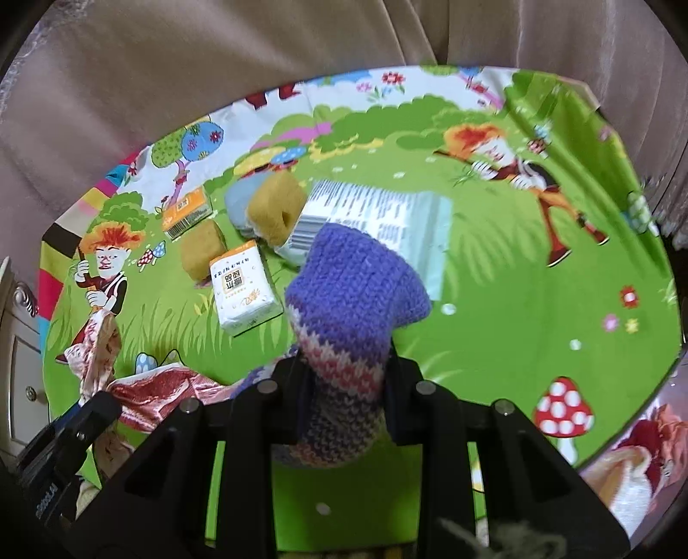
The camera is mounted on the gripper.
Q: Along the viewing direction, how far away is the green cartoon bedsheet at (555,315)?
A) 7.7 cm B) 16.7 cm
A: B) 16.7 cm
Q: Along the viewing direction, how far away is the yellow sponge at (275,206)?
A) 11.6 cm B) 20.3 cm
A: B) 20.3 cm
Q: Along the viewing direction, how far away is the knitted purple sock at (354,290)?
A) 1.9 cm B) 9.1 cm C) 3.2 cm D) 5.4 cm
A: B) 9.1 cm
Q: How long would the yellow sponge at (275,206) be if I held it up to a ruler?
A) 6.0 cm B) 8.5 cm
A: A) 6.0 cm
